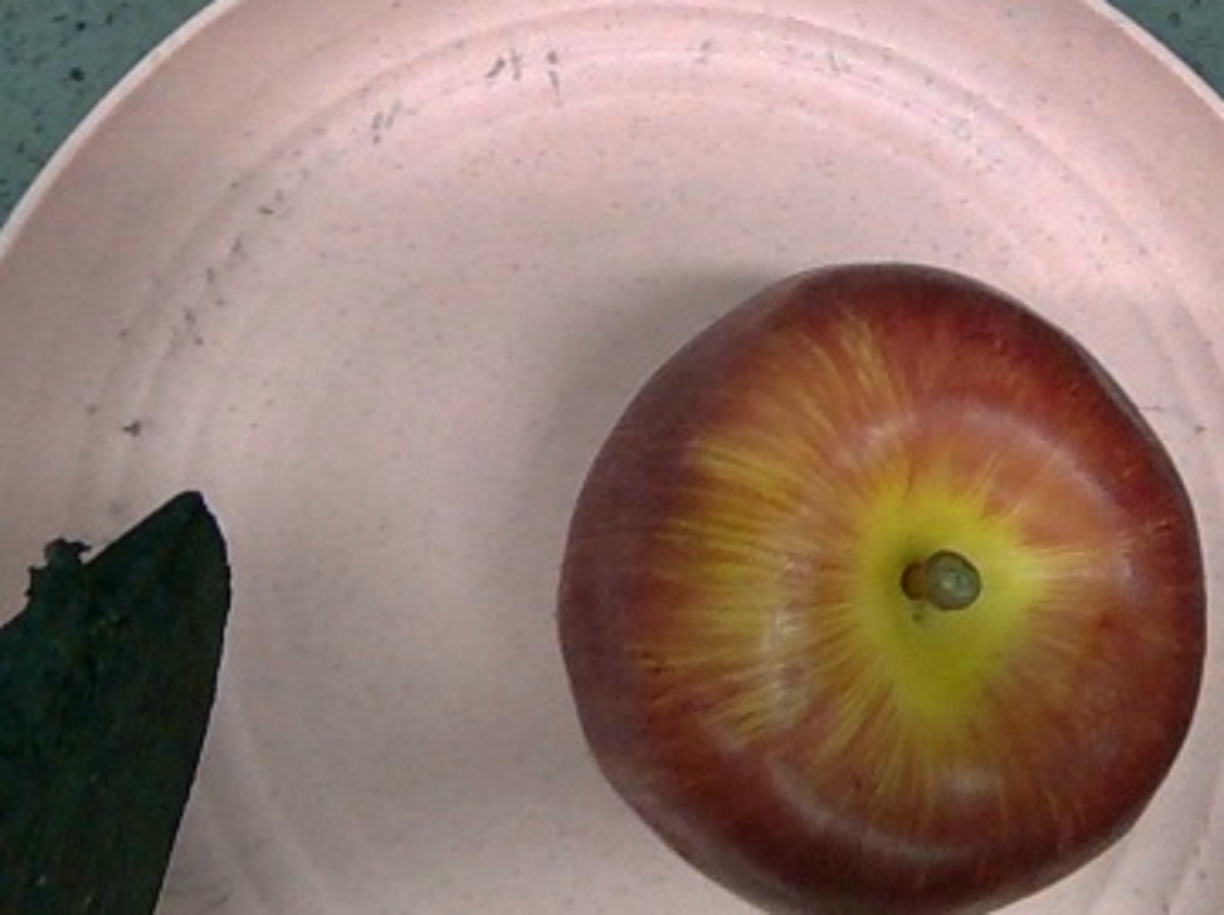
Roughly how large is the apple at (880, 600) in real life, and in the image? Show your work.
Actual span: about 7.4 cm
Opposite edges: (655, 375), (1117, 837)
Apparent span = sqrt((1117 - 655)^2 + (837 - 375)^2) = 653 px
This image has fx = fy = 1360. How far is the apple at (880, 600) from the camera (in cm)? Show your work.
Depth = focal length * actual span / apparent span = 1360 * 7.4 / 653 = 15.4 cm
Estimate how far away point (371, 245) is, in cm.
22.1
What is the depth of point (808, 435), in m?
0.148
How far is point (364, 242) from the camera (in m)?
0.221
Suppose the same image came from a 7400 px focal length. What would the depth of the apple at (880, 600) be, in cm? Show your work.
Depth = focal length * actual span / apparent span = 7400 * 7.4 / 653 = 83.9 cm
